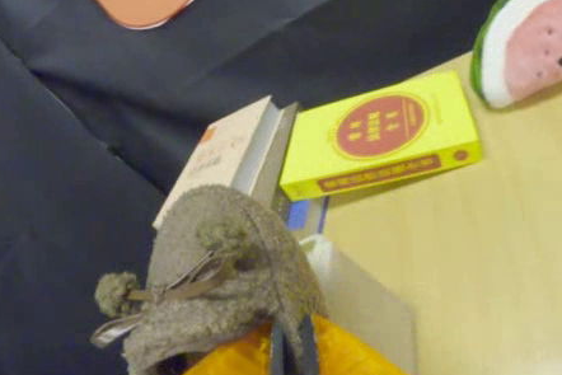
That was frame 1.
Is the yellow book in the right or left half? right
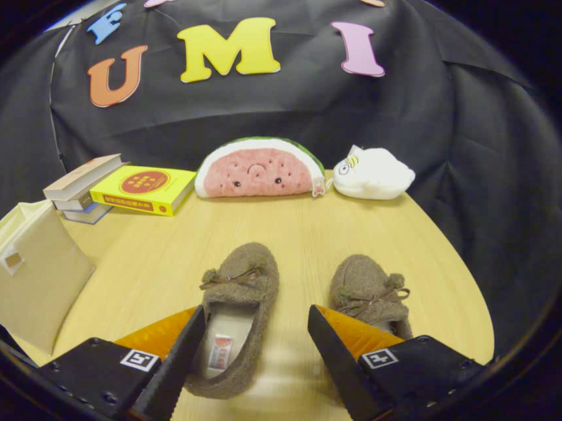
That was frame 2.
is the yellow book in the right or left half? left
